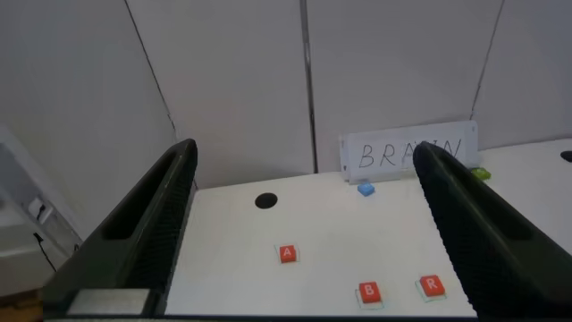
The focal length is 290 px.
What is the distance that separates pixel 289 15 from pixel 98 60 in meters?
0.367

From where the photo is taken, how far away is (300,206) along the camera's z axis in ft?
2.342

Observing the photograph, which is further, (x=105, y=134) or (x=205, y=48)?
(x=205, y=48)

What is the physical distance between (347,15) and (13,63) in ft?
1.837

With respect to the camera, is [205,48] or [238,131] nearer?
[205,48]

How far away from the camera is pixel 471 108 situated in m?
0.721

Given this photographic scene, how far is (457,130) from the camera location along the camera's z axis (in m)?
0.723

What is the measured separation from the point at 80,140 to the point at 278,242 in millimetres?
425

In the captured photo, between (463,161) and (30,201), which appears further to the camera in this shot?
(30,201)

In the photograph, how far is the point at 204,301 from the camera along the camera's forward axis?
1.784 ft

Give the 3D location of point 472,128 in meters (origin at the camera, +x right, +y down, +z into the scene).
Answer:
(0.481, -0.079, 0.719)

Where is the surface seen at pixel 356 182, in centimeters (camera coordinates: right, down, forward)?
(19.6, 5.7, 74.9)

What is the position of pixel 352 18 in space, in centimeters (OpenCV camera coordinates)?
(14.6, -28.8, 58.4)

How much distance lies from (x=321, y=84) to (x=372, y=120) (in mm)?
166

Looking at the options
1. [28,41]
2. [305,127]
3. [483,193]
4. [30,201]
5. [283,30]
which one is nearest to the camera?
[483,193]

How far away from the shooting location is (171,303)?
1.798 ft

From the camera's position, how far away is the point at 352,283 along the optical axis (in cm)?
53.5

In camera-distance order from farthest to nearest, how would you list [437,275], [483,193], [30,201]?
[30,201] > [437,275] > [483,193]

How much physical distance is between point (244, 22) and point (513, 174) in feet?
2.395

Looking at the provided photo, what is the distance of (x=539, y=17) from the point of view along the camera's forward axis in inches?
23.94

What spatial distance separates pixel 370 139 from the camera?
0.736m

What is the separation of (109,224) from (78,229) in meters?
0.527

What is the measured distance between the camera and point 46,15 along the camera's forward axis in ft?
1.415
